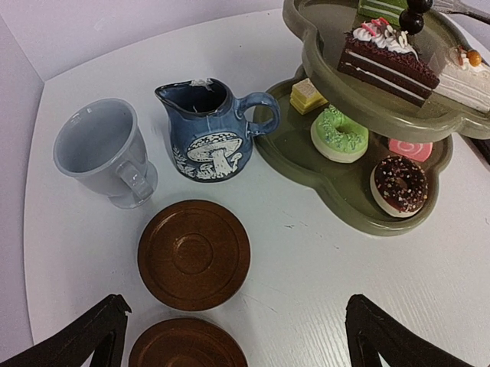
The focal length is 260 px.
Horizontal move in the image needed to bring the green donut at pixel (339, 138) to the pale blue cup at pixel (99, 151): left.
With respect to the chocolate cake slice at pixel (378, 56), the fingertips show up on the left side of the frame.
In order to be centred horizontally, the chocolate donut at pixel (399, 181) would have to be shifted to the left.
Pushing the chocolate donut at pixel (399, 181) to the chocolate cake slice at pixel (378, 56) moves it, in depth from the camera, closer
